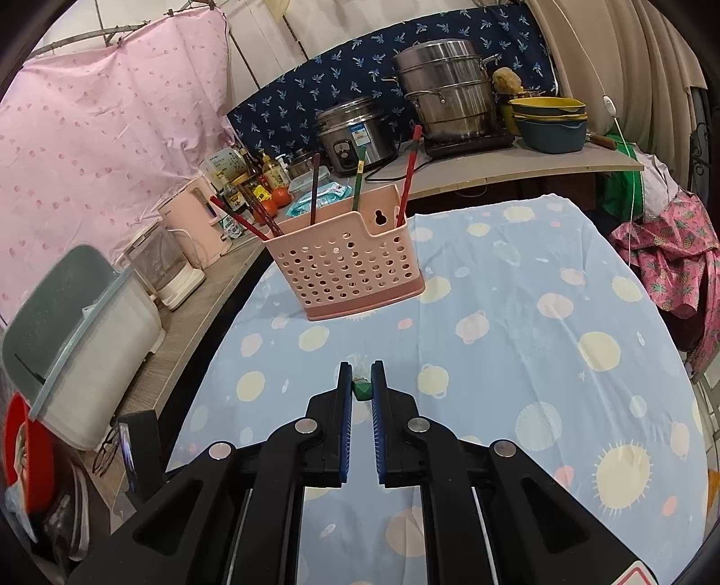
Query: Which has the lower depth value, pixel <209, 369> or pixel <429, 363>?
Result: pixel <429, 363>
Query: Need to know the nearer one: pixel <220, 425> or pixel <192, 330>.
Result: pixel <220, 425>
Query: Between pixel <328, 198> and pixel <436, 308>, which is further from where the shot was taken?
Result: pixel <328, 198>
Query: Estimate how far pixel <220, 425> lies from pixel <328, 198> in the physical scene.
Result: 618 mm
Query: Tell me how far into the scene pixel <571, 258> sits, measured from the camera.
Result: 315 mm
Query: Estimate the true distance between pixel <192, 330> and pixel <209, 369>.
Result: 96 mm
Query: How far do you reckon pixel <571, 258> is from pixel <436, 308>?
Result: 220 mm
